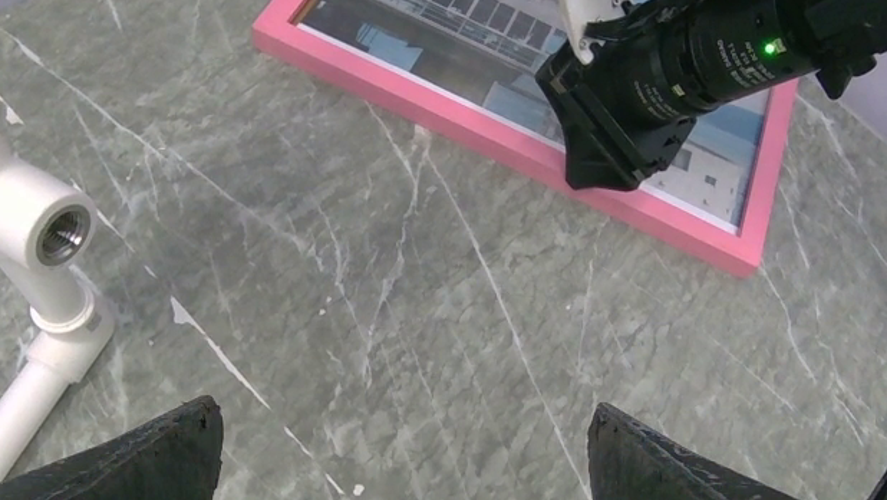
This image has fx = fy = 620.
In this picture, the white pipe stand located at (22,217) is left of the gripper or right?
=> left
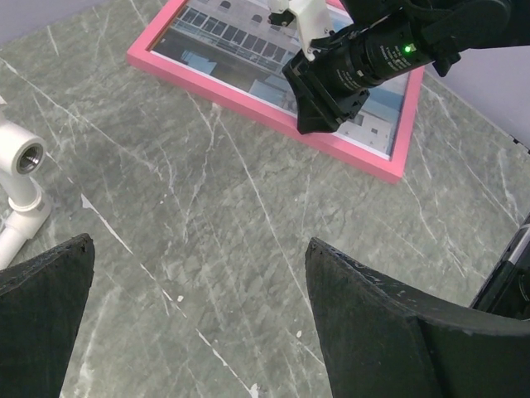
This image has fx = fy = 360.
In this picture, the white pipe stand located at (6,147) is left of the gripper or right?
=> left
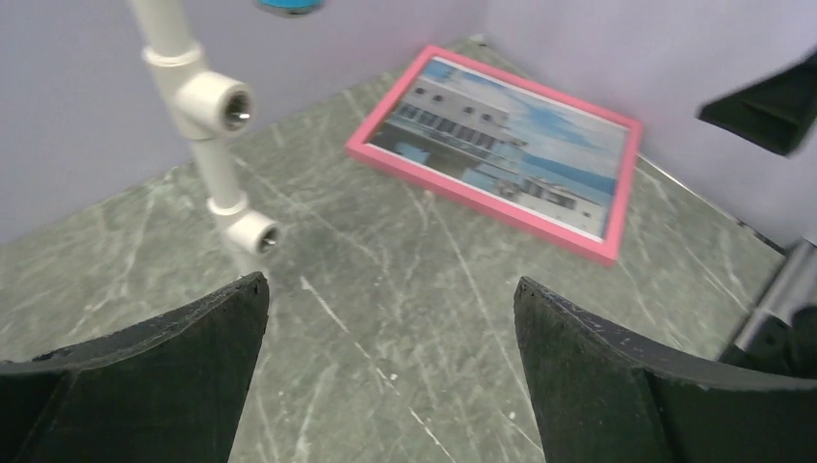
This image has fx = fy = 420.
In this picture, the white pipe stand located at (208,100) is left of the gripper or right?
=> left
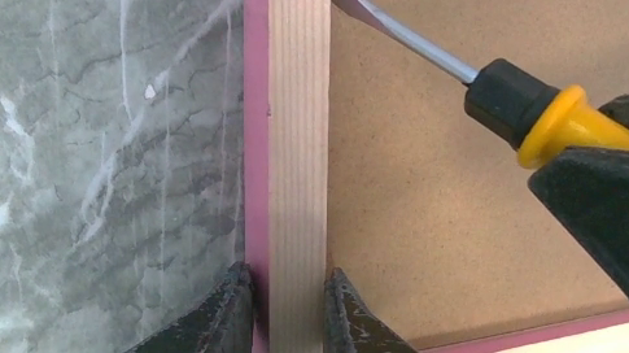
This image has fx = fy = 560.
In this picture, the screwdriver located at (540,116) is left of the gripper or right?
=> right
